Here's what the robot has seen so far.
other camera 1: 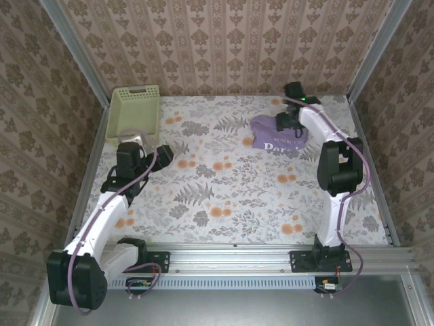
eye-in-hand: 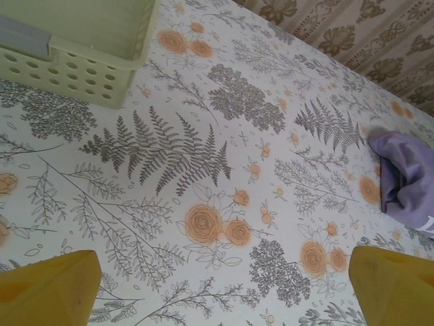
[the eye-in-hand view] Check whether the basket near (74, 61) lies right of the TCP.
No

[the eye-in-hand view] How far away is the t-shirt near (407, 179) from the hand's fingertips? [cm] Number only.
43

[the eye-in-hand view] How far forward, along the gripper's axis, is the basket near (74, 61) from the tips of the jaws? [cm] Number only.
15

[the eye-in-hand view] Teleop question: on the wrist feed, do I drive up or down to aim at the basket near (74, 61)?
up

